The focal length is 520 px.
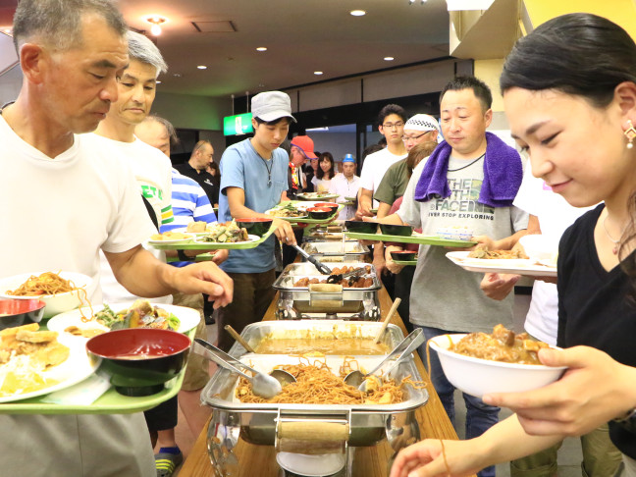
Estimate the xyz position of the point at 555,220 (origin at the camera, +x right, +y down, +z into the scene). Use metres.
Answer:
(0.97, -0.07, 2.11)

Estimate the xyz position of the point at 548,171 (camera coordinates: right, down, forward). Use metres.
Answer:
(0.43, -0.13, 0.97)

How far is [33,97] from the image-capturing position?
1351 mm

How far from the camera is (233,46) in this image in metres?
8.83

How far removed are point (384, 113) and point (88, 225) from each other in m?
3.69

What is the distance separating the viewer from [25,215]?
4.44ft

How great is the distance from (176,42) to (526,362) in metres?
8.86

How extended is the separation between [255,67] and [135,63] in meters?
8.75

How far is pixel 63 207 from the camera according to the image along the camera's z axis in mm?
1417

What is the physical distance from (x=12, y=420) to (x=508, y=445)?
1155 millimetres

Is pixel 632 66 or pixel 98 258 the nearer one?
pixel 632 66

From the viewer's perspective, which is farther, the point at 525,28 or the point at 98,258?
the point at 525,28

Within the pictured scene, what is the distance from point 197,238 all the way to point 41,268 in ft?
3.39

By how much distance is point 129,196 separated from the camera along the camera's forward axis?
164 centimetres

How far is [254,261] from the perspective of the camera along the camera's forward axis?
10.5 feet

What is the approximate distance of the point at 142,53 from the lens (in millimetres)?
2130

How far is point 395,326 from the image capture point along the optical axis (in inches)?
77.1

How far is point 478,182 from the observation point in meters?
2.36

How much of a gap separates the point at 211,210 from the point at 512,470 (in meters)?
2.30

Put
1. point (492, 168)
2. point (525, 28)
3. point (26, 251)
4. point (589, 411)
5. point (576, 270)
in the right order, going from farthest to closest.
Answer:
point (525, 28), point (492, 168), point (26, 251), point (576, 270), point (589, 411)

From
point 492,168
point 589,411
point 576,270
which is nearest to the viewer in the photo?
point 589,411

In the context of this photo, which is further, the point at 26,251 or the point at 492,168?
the point at 492,168

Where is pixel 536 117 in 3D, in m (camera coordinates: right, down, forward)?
(0.40, -0.22, 0.95)
